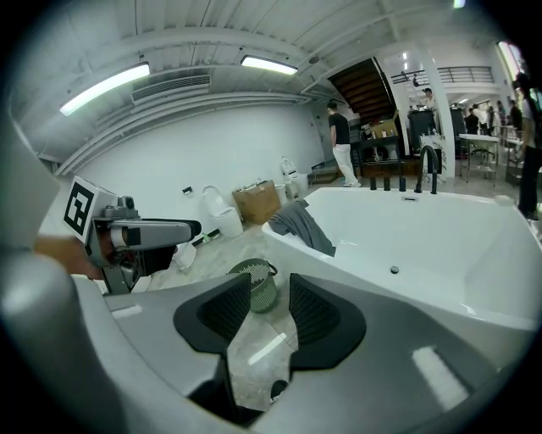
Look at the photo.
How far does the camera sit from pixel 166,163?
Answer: 6.1 feet
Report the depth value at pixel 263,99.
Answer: 8.1 feet
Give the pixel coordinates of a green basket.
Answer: 261,285
